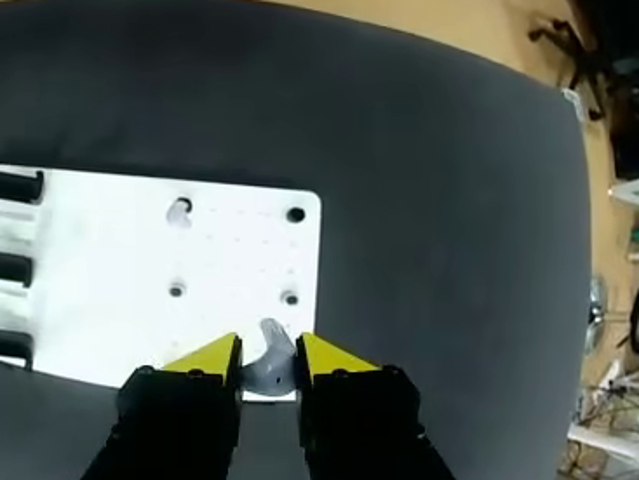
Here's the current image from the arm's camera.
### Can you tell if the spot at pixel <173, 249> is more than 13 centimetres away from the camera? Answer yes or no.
yes

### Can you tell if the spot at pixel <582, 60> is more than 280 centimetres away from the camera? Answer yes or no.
no

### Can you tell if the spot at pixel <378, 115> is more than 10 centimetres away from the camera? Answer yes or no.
yes

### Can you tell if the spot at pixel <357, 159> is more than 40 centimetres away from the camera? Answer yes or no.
no

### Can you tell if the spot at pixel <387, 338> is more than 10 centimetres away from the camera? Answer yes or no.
yes

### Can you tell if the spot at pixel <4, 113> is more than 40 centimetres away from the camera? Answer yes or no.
no

